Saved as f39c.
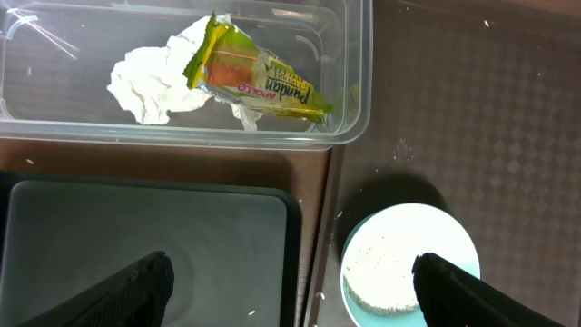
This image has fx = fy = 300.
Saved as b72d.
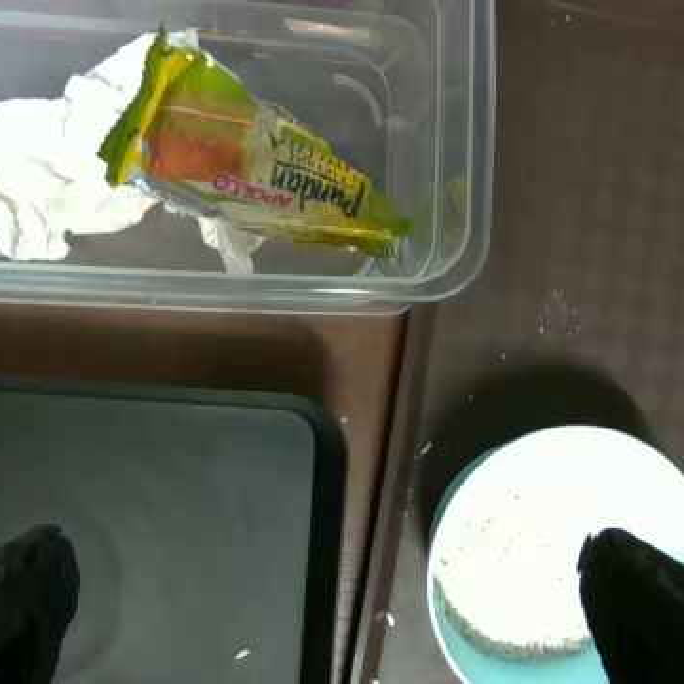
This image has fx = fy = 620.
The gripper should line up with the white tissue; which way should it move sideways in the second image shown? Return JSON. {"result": "left"}
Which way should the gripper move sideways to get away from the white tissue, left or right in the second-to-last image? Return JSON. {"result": "right"}
